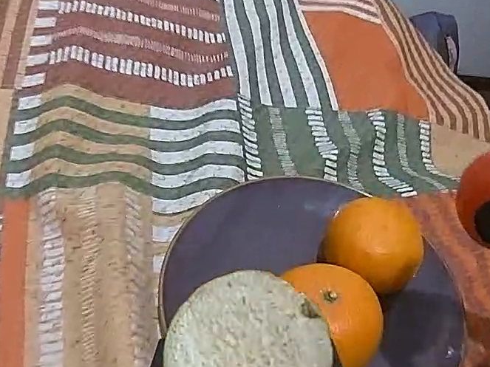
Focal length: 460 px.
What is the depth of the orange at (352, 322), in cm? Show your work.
Real size ≈ 5.6 cm
Endpoints: (315, 264), (373, 354)
Size in pixels = √((373 - 315)² + (354 - 264)²) = 107 px
Depth = focal length × real size / size in pixels = 460 × 5.6 / 107 = 24.1 cm
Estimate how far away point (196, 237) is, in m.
0.278
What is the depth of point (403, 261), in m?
0.262
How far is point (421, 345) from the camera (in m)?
0.264
